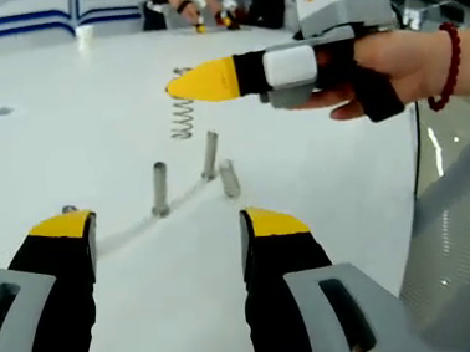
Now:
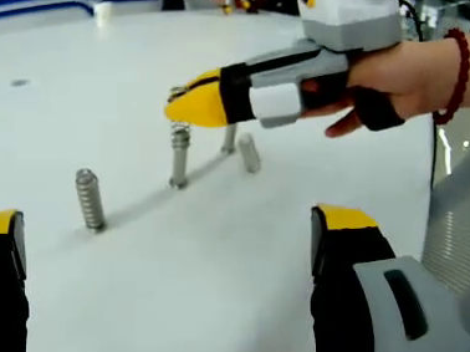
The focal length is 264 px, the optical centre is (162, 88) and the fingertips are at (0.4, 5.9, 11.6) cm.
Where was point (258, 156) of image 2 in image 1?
[238, 181]
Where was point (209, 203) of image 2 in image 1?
[191, 228]
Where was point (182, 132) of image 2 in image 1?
[160, 165]
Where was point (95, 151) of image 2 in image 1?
[81, 181]
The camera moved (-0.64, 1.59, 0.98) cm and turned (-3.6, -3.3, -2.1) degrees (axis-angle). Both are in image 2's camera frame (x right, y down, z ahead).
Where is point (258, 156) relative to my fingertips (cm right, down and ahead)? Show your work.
Same point in image 1: (238, 181)
Lens distortion: too large to triangulate
Estimated depth ~ 25.8 cm
Right of the camera ~ 10.1 cm
Down from the camera ~ 7.1 cm
From the fingertips = (right, down, depth) - fingertips = (10.1, 7.1, 25.8) - (0.4, 5.9, 11.6) = (9.7, 1.2, 14.2) cm
Between the fingers? no
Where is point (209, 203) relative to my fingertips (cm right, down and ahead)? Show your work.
Same point in image 1: (191, 228)
Lens distortion: too large to triangulate
Estimated depth ~ 21.2 cm
Right of the camera ~ 4.1 cm
Down from the camera ~ 10.0 cm
From the fingertips = (right, down, depth) - fingertips = (4.1, 10.0, 21.2) - (0.4, 5.9, 11.6) = (3.7, 4.1, 9.6) cm
Between the fingers? no
